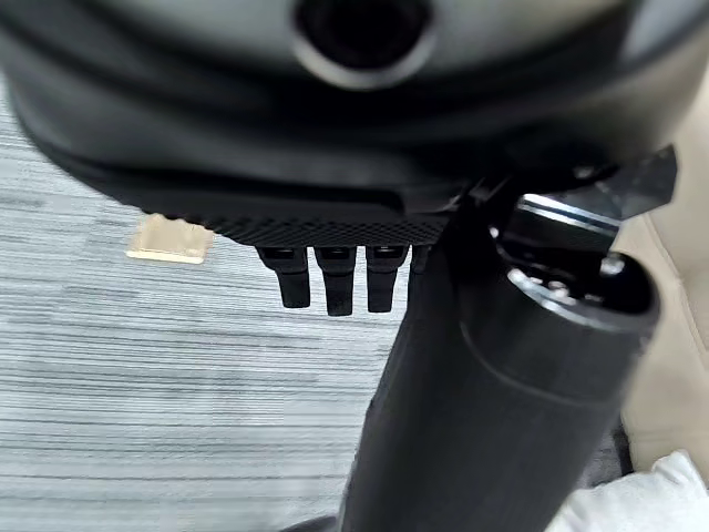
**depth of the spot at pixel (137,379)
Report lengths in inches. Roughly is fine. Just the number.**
21

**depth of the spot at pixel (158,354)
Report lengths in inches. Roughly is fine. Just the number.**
22

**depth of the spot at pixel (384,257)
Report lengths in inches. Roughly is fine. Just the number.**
5

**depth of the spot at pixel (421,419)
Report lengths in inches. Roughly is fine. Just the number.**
3

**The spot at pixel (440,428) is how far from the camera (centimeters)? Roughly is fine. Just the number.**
7

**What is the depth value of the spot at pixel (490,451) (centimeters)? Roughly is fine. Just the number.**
6

